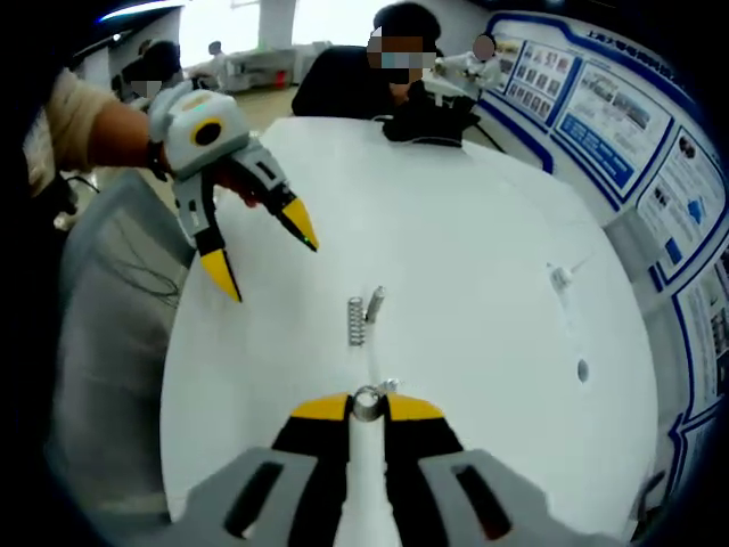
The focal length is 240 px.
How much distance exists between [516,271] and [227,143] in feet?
1.38

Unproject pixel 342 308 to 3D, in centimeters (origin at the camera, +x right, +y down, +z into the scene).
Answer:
(-2.9, 3.0, 26.3)

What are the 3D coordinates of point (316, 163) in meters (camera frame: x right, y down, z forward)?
(-0.099, -0.223, 0.408)

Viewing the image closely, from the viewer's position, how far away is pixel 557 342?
0.919ft

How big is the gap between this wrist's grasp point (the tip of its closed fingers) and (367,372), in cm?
10.8

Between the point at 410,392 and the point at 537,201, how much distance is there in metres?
0.60

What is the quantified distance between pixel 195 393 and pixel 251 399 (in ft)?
0.22

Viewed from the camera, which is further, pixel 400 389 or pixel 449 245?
pixel 449 245

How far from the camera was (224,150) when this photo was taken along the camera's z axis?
16.2cm

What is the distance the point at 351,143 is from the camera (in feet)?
1.55

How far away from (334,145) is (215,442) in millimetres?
549

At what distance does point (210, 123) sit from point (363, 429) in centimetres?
29.4

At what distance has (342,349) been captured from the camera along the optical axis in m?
0.24

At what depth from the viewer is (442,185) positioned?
43.1cm

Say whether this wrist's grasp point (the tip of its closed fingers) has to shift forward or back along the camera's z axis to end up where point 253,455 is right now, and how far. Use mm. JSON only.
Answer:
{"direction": "back", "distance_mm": 77}

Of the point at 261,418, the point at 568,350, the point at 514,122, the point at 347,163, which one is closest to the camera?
the point at 261,418

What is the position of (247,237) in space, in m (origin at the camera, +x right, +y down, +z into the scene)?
(-0.165, -0.060, 0.294)

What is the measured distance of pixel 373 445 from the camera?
190 mm

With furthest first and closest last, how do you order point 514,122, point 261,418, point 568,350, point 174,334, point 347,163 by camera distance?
point 514,122 → point 347,163 → point 568,350 → point 174,334 → point 261,418

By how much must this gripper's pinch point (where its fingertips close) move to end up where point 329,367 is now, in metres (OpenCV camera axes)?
(-0.043, 0.024, 0.100)

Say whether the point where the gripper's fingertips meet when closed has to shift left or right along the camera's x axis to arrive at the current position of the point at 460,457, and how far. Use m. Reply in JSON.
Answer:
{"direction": "right", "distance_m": 0.022}

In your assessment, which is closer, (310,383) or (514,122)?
(310,383)

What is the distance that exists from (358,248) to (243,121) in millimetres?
208

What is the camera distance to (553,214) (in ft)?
1.60

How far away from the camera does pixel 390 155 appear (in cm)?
46.3

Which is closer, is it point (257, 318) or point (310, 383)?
point (310, 383)

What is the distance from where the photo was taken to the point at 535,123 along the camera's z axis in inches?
72.31
